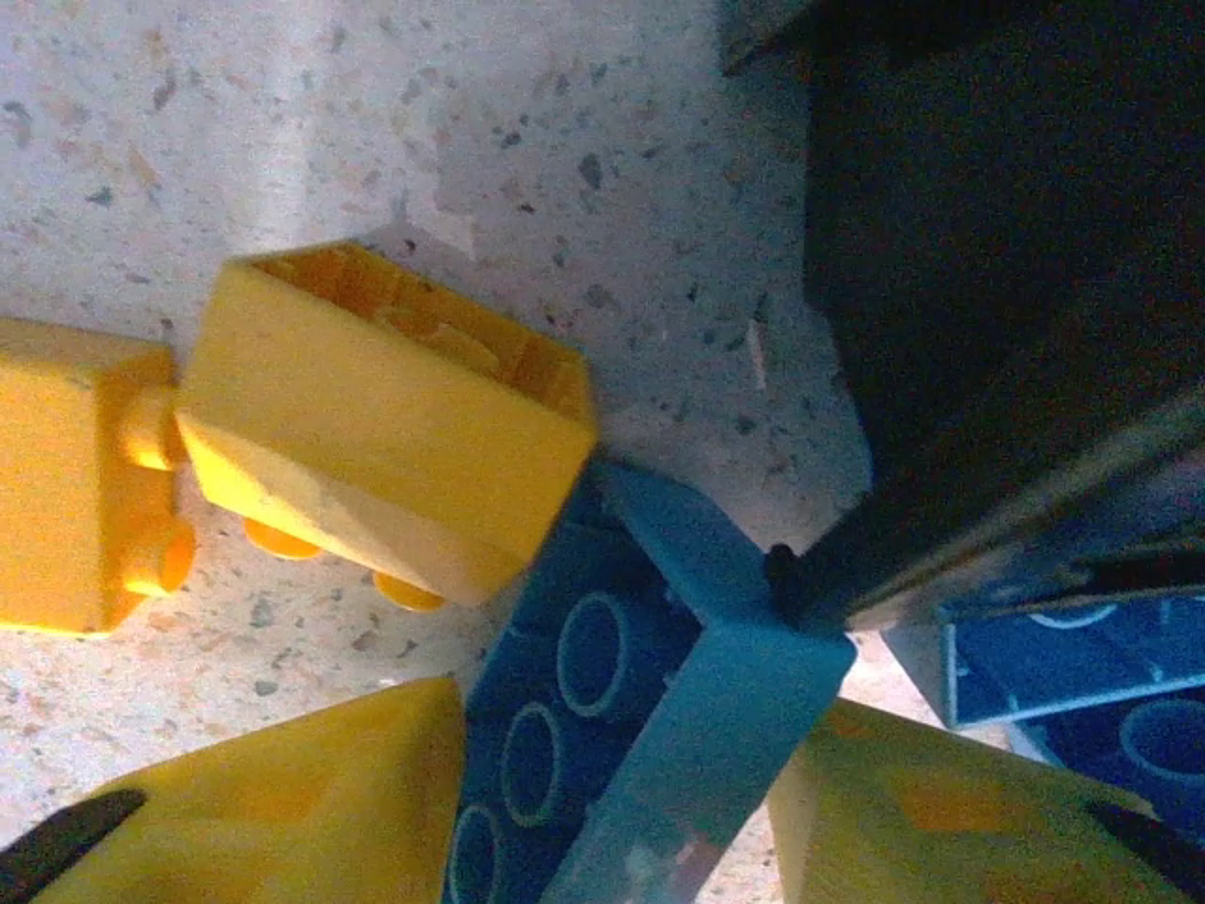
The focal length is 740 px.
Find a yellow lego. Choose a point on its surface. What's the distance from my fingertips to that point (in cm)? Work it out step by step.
Where the fingertips would meet: pixel (612, 720), depth ≈ 9.3 cm
Yellow lego: pixel (95, 545), depth ≈ 7.8 cm
Forward = object depth - fingertip depth = 7.8 - 9.3 = -1.5 cm
Right of the fingertips ≈ -5.6 cm
Down from the fingertips ≈ -2.4 cm
Distance = √(forward² + right² + down²) = √((-1.5)² + (-5.6)² + (-2.4)²) = 6.3 cm
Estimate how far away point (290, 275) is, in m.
0.07
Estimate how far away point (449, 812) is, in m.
0.08
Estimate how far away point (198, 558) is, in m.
0.10
